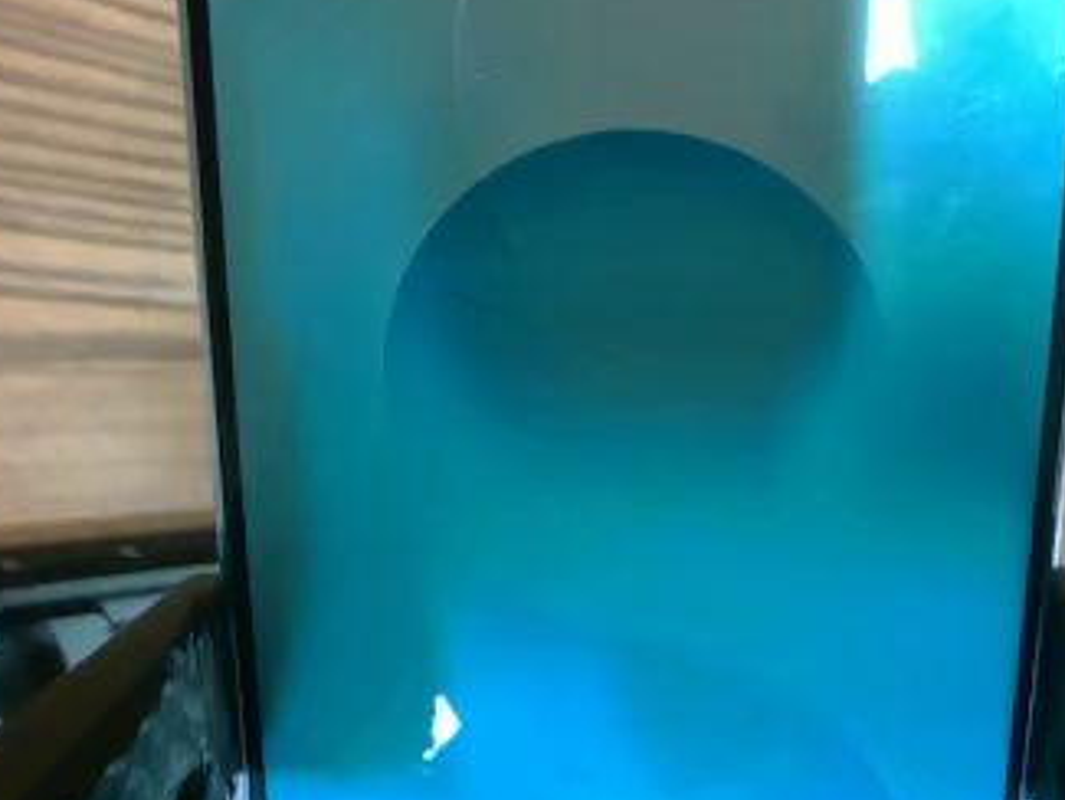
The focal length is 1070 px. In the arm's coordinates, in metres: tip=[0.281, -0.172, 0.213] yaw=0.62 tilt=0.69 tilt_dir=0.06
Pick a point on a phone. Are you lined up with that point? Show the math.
Phone: at (650, 27)
Where the gripper would land if it went straight down: (624, 630)
Error right in the image ≈ 0.016 m
Error up in the image ≈ 0.046 m
Image right, in the arm's axes = (cos(yaw), sin(yaw)) = (cos(0.62), sin(0.62)) = (0.814, 0.581)
Image up, in the arm's axes = (-sin(yaw), cos(yaw)) = (-0.581, 0.814)
Move = error right · image right + error up · image up = 0.016 · (0.814, 0.581) + 0.046 · (-0.581, 0.814) = (-0.014, 0.047) m
Goal = tip + move = (0.281, -0.172) + (-0.014, 0.047) = (0.267, -0.125) m
Distance to move = √((-0.014)² + 0.047²) = 0.049 m
Lined up (within 0.02 m)? 0.049 ≥ 0.02, so no
